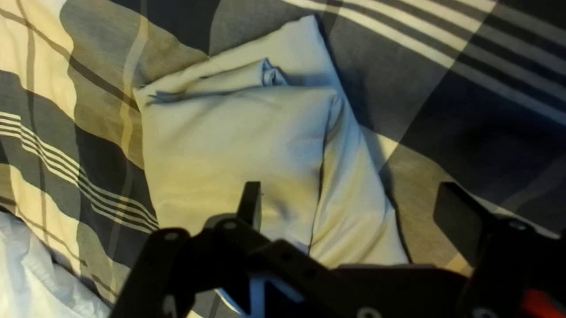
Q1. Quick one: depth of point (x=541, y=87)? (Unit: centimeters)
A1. 16.6 cm

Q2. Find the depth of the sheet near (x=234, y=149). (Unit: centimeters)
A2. 21.0 cm

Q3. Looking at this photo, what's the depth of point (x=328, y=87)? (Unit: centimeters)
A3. 18.9 cm

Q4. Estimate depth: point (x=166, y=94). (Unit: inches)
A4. 9.7 in

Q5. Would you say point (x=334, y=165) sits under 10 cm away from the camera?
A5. No

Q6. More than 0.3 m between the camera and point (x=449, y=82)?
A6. No

